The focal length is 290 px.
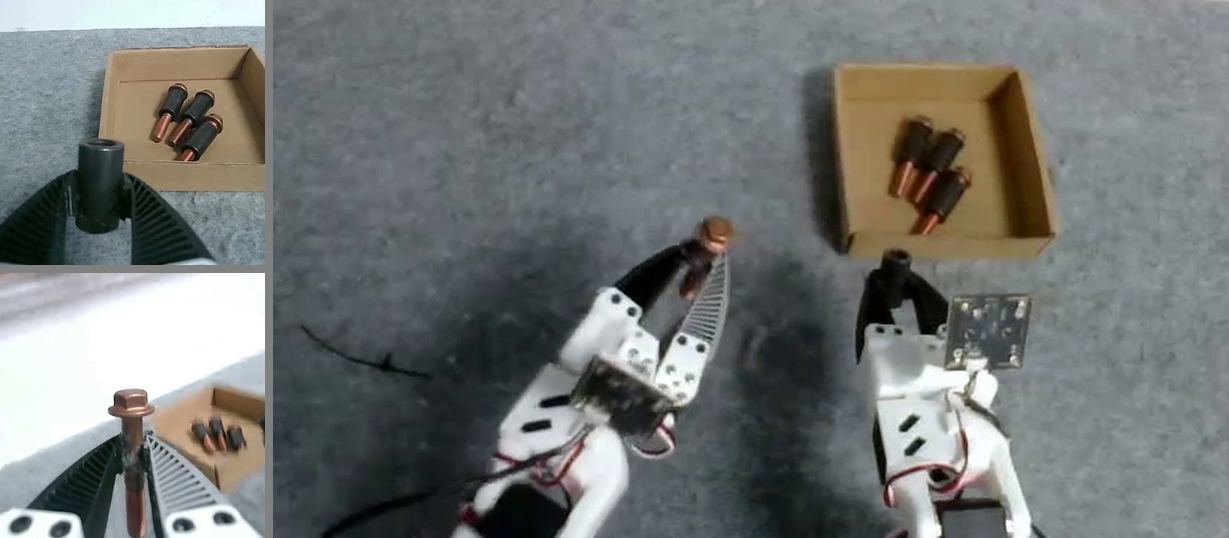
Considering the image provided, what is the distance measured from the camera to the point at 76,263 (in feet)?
0.636

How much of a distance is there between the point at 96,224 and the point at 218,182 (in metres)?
0.136

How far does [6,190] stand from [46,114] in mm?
96

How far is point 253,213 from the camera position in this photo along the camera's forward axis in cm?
22.1

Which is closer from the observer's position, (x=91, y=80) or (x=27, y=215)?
(x=27, y=215)

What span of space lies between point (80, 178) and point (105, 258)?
10.5 centimetres

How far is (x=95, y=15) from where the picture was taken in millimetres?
428

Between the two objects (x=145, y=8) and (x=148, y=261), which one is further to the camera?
(x=145, y=8)

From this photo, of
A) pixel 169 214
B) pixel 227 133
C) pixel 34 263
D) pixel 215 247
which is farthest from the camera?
pixel 227 133

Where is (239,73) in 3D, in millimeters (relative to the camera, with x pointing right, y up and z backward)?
(122, 68, -336)

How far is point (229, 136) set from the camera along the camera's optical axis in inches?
10.92

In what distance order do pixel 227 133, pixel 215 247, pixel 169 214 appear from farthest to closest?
pixel 227 133 > pixel 215 247 > pixel 169 214

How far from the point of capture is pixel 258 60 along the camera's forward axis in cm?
29.9

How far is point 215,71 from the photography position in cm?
33.3

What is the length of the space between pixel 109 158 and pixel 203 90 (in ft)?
0.701

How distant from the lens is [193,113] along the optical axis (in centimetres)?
27.7

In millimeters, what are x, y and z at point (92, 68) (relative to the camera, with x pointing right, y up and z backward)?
(-51, 83, -366)

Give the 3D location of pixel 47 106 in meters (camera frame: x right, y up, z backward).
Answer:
(-0.095, 0.029, -0.314)

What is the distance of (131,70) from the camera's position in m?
0.327

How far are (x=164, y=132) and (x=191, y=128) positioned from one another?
0.029m

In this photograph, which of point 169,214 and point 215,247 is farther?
point 215,247

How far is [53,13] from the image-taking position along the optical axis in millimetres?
427

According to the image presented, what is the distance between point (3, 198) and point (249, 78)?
269 millimetres
